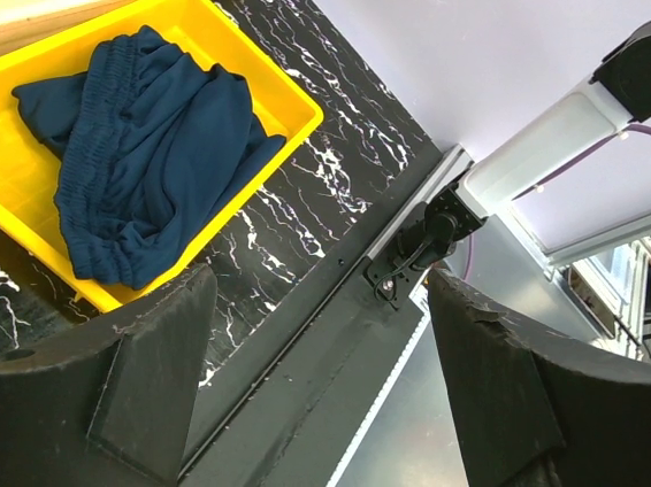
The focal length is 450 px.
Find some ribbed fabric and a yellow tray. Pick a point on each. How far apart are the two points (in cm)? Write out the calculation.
Ribbed fabric: pixel (158, 137), depth ~ 44.5 cm
Yellow tray: pixel (9, 171), depth ~ 41.6 cm
Difference in the image plane ~ 13.4 cm
Depth difference = 44.5 - 41.6 = 2.9 cm
Distance = sqrt(difference in the image plane**2 + depth difference**2) = sqrt(13.4**2 + 2.9**2) = 13.7 cm
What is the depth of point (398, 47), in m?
0.820
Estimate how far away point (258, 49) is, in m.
0.586
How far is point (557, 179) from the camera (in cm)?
81.7
